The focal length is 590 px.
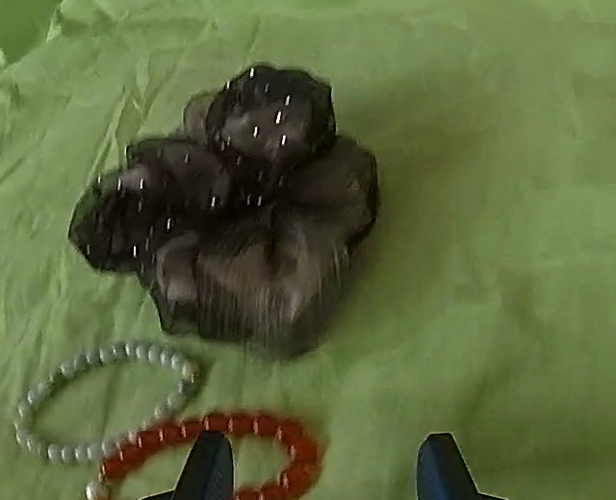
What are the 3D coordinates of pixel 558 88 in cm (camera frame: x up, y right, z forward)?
(5.9, 8.9, 19.4)

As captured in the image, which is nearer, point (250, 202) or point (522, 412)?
point (522, 412)

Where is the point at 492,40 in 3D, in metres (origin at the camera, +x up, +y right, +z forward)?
(0.088, 0.076, 0.227)

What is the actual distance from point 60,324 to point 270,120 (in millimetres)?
118

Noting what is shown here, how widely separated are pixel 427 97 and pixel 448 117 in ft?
0.054

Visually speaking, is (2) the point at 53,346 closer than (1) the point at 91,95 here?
Yes

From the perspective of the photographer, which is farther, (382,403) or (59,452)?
(59,452)

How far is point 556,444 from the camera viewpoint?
124mm

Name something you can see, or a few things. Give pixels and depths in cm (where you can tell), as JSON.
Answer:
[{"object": "dark sheer scrunchie", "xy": [235, 228], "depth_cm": 16.7}, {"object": "orange bead bracelet", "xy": [269, 462]}, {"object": "pale bead bracelet", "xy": [105, 400]}]

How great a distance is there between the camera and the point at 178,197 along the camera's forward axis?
170 mm

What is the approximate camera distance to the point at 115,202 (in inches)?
6.84

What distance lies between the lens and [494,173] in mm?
183

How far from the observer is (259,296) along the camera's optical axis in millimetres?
164

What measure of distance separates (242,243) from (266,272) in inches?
0.42

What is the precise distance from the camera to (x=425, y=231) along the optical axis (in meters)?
0.181

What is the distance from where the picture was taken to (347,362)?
16.4 cm

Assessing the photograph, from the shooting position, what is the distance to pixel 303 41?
0.284 meters

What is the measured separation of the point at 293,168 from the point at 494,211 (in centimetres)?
6.2
